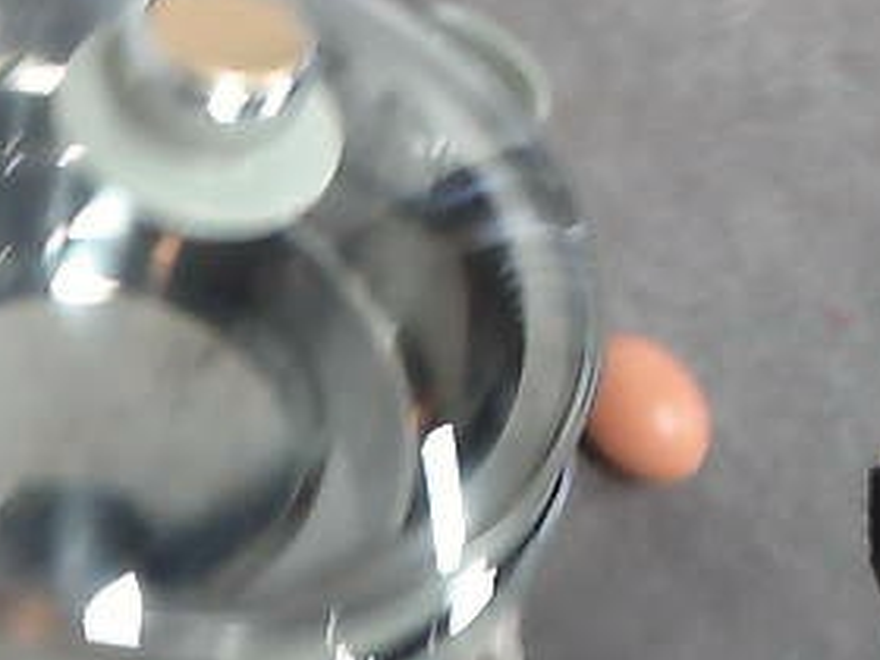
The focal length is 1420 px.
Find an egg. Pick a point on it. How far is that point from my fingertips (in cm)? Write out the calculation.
Where the fingertips would meet: at (393, 507), depth ≈ 13.3 cm
Egg: at (655, 419), depth ≈ 50.8 cm
Forward = object depth − fingertip depth = 50.8 − 13.3 = 37.5 cm
Right of the fingertips ≈ 9.3 cm
Down from the fingertips ≈ 4.5 cm
Total distance = √(forward² + right² + down²) = √(37.5² + 9.3² + 4.5²) = 38.9 cm
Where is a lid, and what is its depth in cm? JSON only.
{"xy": [325, 350], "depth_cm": 47.8}
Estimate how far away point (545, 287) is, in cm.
40.5
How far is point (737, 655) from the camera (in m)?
0.49
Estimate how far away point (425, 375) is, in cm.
45.0
